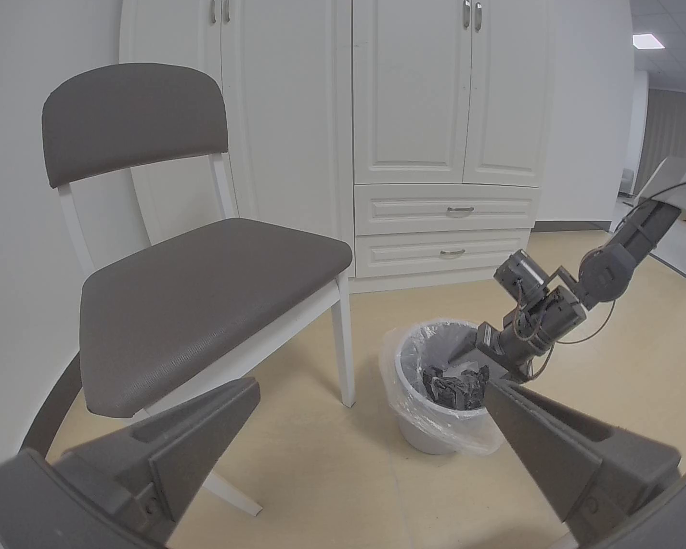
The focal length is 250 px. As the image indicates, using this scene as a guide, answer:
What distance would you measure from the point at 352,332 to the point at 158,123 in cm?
78.7

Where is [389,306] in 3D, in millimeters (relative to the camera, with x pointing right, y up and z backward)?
(181, -124, -960)

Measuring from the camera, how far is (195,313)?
254mm

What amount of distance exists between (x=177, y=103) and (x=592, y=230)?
2.821 metres

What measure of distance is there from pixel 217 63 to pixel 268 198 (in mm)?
471

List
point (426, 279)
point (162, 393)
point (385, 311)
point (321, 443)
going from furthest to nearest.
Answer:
point (426, 279) > point (385, 311) > point (321, 443) > point (162, 393)

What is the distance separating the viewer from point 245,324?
250 mm

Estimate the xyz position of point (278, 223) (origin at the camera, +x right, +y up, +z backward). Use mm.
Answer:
(-229, 178, -857)

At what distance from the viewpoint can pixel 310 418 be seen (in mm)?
577

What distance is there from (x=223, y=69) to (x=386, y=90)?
51.1 cm

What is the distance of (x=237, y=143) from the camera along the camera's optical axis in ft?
2.310

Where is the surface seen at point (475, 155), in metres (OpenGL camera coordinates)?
(0.470, 0.425, -0.756)

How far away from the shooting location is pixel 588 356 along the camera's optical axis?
0.588 metres

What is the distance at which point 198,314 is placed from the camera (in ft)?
0.828

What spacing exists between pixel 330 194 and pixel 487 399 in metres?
0.801

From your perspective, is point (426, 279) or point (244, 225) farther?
point (426, 279)

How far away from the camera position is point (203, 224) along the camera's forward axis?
83.1cm

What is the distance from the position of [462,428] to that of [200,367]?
373mm

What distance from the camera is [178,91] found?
38.8cm

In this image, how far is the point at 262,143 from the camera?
0.712m

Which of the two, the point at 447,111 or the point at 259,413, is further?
the point at 447,111

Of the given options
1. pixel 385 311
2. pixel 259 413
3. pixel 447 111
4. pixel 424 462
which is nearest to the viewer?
pixel 424 462
